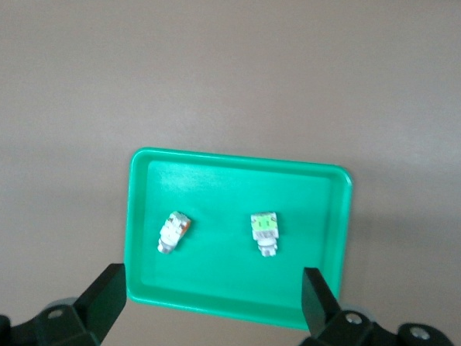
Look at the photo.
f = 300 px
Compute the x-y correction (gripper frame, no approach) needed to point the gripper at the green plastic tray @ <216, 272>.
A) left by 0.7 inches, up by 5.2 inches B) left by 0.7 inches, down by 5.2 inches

B

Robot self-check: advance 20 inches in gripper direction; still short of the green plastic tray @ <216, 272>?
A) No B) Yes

A

